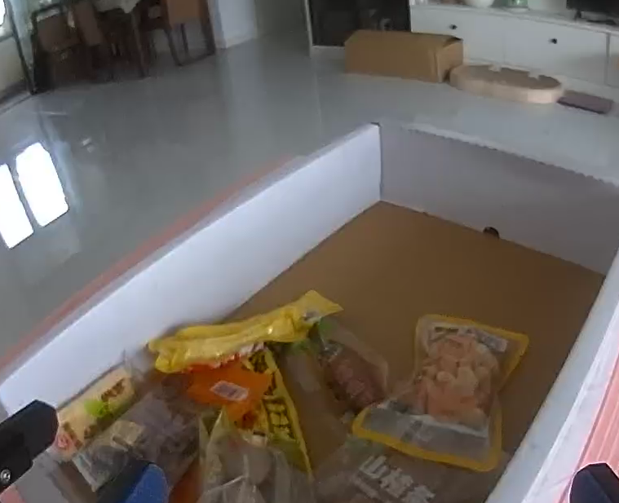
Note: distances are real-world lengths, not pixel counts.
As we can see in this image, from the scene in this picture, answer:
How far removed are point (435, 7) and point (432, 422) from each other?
2.70 m

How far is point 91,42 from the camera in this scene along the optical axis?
3.60m

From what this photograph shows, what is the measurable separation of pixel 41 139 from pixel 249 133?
1.65 meters

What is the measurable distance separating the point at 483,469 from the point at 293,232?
27.4cm

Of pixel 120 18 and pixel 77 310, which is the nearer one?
pixel 77 310

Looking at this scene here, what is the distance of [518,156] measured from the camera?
43.2 cm

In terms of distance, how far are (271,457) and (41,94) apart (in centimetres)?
470.6

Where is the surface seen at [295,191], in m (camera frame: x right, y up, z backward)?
(-0.013, 0.055, -0.448)

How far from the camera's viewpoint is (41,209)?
6.714 feet

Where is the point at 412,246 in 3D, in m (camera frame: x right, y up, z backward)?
(0.099, 0.006, -0.476)

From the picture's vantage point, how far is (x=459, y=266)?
441 millimetres

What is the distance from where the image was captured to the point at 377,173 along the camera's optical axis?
532 millimetres

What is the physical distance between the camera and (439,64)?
235.7 centimetres

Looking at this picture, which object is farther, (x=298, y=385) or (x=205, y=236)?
(x=205, y=236)

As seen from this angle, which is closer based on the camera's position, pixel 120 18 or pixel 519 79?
pixel 519 79

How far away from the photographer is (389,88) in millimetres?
2440

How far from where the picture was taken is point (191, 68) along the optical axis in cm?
346.6

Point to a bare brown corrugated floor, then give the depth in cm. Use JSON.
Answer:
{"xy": [478, 261], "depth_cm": 44.4}
